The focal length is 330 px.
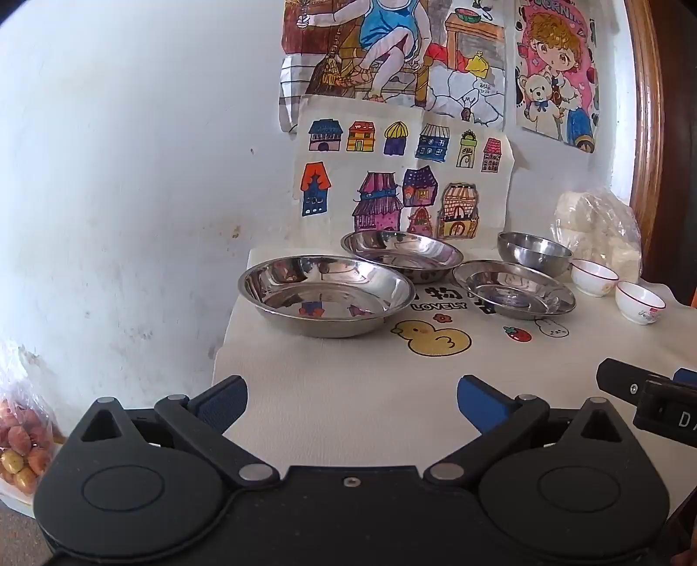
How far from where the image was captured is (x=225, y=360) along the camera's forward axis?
23.2 cm

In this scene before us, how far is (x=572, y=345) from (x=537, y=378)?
9.0 centimetres

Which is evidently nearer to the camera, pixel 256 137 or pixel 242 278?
pixel 242 278

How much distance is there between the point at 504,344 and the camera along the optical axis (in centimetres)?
28.1

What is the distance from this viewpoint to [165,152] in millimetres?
388

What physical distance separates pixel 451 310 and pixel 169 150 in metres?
0.44

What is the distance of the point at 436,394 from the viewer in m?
0.22

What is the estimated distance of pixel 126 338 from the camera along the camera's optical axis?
1.634 feet

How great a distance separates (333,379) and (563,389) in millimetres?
186

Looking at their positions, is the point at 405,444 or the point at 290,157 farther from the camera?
the point at 290,157

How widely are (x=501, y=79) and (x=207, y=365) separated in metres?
0.74

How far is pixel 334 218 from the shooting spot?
0.49 m

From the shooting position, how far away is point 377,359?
0.25 metres

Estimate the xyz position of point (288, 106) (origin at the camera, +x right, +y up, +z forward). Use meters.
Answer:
(-0.091, 0.276, 0.400)

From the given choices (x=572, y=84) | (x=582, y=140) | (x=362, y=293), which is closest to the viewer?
(x=362, y=293)

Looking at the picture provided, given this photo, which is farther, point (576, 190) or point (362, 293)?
point (576, 190)

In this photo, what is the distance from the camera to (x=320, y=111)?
41.1 centimetres

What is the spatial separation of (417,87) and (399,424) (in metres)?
0.47

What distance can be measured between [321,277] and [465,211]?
12.16 inches

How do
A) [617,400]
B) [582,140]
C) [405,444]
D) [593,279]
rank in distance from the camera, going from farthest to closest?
1. [582,140]
2. [593,279]
3. [617,400]
4. [405,444]

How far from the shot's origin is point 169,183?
41.0 cm

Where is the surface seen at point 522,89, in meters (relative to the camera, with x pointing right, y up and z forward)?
(0.311, 0.384, 0.440)

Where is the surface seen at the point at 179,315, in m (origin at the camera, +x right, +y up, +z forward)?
(-0.296, -0.026, 0.504)
